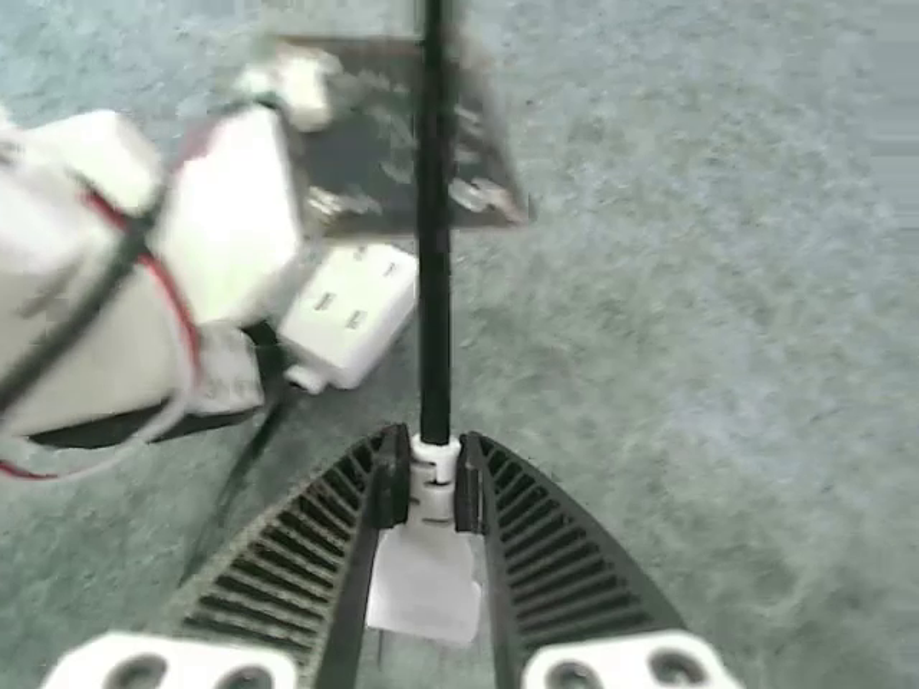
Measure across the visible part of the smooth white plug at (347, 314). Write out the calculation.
Real span: about 5.6 cm
Edge pixels: (298, 384), (395, 248)
Span in the image = sqrt((395 - 298)^2 + (384 - 248)^2) = 167 px
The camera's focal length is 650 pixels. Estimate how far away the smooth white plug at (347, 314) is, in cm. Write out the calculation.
Distance from the camera = focal length * real span / span in the image = 650 * 5.6 / 167 = 21.8 cm
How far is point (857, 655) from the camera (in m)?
0.200
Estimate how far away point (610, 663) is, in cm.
7.4
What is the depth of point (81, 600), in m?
0.201
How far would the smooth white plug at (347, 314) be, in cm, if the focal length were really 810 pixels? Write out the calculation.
Distance from the camera = focal length * real span / span in the image = 810 * 5.6 / 167 = 27.2 cm
